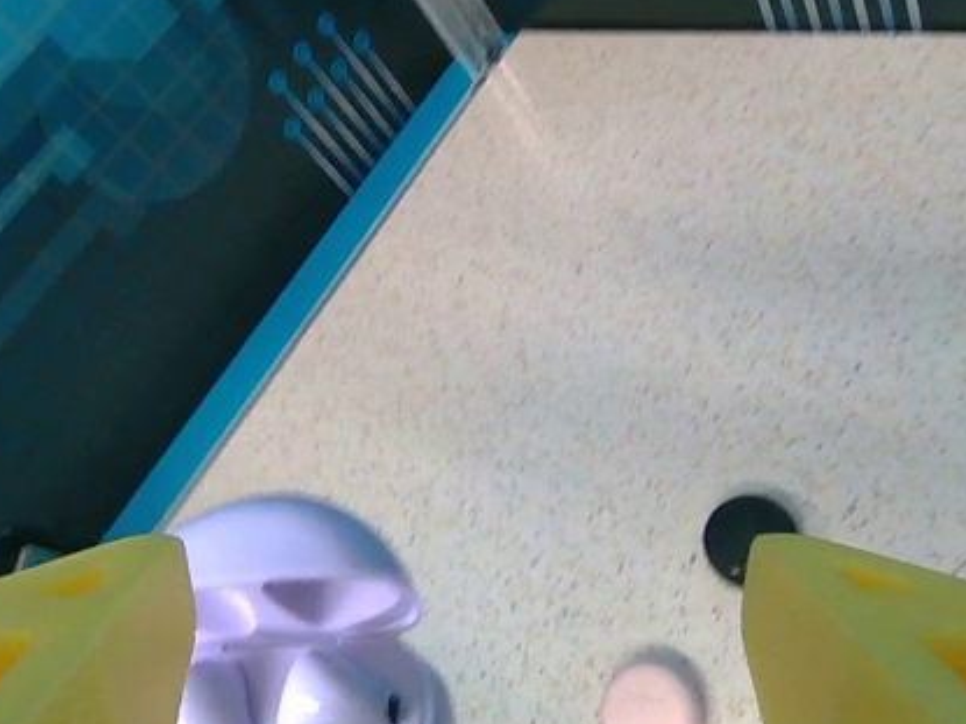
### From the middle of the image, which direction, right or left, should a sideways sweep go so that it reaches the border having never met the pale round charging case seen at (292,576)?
Right

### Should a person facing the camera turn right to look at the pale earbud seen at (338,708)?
Yes

